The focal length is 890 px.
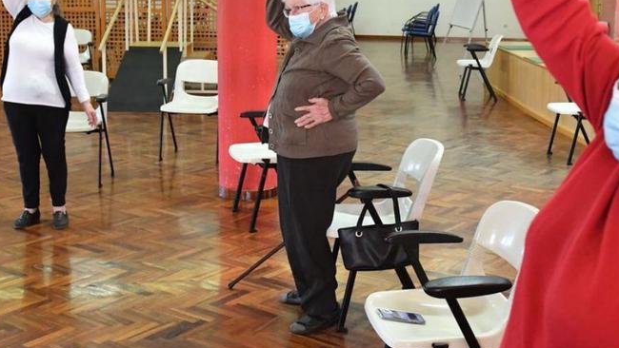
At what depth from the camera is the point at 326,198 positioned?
13.2 ft

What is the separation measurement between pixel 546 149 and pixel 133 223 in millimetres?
4044

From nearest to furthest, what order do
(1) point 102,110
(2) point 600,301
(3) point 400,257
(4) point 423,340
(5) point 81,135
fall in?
1. (2) point 600,301
2. (4) point 423,340
3. (3) point 400,257
4. (1) point 102,110
5. (5) point 81,135

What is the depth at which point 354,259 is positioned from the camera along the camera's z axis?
3.63 meters

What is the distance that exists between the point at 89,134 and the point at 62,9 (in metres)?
4.57

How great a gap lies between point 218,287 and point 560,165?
3.82 metres

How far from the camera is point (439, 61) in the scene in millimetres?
15680

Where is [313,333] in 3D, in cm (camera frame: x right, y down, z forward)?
(2, 71, 405)

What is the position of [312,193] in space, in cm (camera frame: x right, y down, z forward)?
(2, 9, 400)

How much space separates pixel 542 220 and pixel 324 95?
2598 mm

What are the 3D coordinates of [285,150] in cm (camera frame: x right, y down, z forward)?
(-11, -10, 398)

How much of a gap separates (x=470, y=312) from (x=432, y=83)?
9.76 m

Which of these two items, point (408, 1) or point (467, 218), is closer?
point (467, 218)

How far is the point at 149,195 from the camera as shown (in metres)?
6.52

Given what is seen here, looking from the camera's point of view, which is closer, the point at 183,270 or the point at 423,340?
the point at 423,340

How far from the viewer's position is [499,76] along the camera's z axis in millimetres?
11959

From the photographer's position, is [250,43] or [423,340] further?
[250,43]

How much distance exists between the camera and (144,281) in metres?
4.73

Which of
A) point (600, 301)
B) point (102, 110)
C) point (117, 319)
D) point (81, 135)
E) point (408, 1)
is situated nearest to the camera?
point (600, 301)

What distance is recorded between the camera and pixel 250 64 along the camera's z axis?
246 inches

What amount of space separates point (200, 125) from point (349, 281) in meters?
5.88

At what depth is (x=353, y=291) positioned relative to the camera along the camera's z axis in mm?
4607

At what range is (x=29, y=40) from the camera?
535cm
